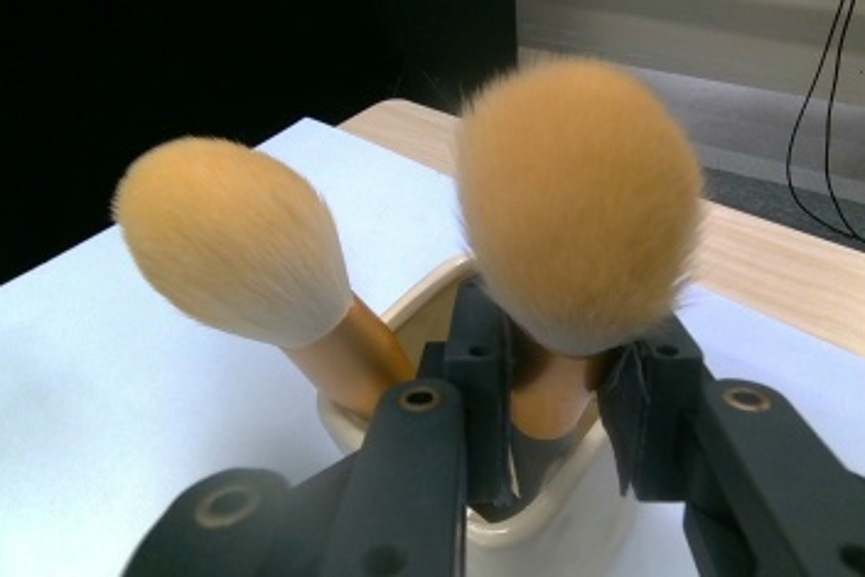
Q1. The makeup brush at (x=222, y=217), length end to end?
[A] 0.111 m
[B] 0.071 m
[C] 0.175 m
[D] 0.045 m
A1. B

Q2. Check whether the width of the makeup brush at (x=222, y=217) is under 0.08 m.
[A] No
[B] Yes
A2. B

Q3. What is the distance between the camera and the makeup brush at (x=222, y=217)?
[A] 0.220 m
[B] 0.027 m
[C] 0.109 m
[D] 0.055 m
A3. C

